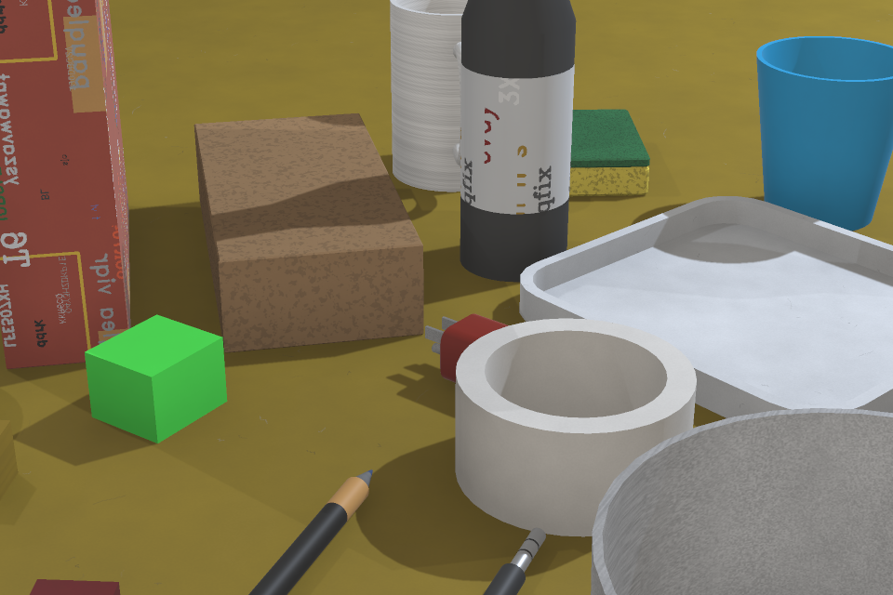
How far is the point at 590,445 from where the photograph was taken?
1.920ft

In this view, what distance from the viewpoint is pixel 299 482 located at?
640 millimetres

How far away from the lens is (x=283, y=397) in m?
0.705

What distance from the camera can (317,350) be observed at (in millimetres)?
748

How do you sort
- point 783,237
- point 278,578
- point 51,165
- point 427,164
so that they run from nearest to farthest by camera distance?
point 278,578 < point 51,165 < point 783,237 < point 427,164

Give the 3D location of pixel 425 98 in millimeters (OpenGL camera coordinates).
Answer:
(-13, 122, -917)

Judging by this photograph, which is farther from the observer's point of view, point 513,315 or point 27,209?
point 513,315

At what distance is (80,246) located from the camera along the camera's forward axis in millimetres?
709

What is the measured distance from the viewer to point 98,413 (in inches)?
26.96

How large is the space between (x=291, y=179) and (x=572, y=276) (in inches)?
6.36

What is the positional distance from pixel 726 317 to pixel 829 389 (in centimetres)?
8.3

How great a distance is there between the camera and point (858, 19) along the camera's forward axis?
1304 mm

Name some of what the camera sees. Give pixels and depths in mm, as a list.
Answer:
- box [306,234]: 752 mm
- plug [517,566]: 568 mm

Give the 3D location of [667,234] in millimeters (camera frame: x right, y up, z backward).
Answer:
(126, 36, -862)

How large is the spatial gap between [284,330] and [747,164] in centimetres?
38.1

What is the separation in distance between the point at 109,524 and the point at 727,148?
1.811 ft

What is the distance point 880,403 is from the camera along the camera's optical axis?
674mm
